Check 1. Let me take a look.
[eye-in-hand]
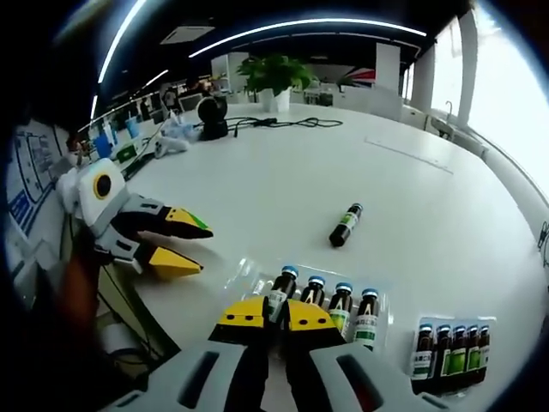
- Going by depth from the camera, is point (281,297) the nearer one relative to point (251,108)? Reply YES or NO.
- YES.
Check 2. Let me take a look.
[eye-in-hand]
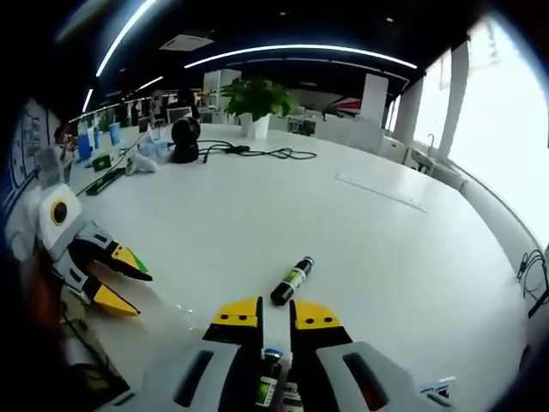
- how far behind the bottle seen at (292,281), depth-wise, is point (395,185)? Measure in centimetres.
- About 35.2 centimeters.
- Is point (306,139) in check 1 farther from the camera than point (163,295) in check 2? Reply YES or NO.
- YES.
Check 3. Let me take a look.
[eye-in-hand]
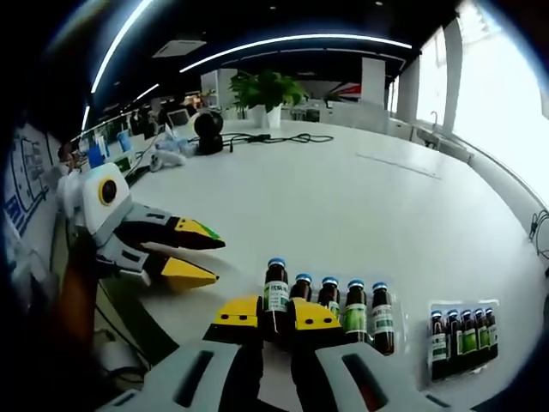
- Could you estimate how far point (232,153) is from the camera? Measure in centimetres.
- About 51.3 centimeters.
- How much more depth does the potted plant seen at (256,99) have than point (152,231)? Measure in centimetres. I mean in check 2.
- About 45.0 centimeters.
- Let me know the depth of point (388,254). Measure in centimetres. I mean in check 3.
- About 19.0 centimeters.
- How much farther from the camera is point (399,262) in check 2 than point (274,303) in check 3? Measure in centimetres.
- 13.4 centimeters.
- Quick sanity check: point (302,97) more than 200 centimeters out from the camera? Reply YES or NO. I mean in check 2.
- YES.
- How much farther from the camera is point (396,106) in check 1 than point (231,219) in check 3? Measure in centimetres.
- 76.2 centimeters.
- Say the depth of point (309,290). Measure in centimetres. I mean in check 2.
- About 18.8 centimeters.
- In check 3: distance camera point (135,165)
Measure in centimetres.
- About 51.7 centimeters.
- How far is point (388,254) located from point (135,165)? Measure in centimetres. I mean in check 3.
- About 80.8 centimeters.
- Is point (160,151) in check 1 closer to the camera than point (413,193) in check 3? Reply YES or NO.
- NO.
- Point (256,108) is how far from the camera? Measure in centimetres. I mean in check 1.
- About 95.4 centimeters.
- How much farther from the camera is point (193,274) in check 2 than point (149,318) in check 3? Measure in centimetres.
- 6.5 centimeters.
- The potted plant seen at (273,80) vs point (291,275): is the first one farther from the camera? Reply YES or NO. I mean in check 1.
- YES.
